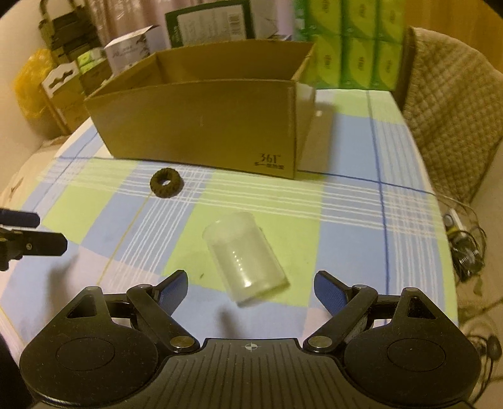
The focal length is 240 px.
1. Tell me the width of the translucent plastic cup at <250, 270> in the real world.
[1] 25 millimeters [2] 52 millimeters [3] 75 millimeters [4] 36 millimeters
2
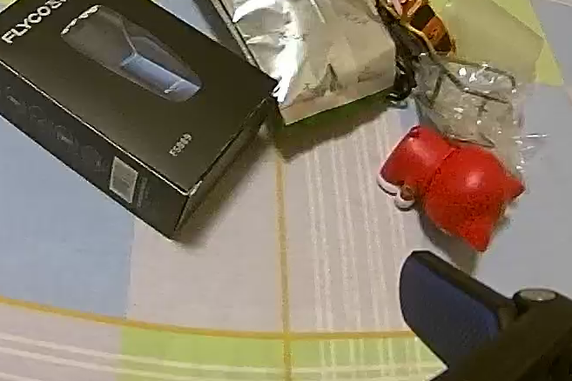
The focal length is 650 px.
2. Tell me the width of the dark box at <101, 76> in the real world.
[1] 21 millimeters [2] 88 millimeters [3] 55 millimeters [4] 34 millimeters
2
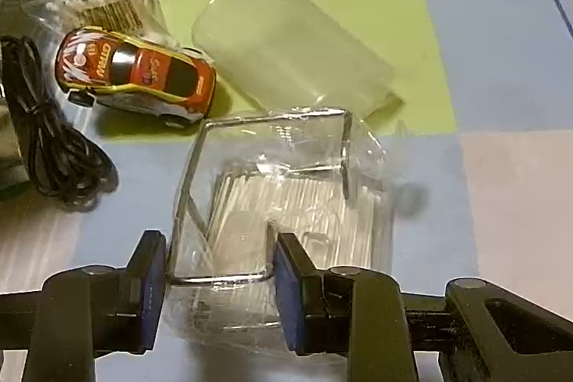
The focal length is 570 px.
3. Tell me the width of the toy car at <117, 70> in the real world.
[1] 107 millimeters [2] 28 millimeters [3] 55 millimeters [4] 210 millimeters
2
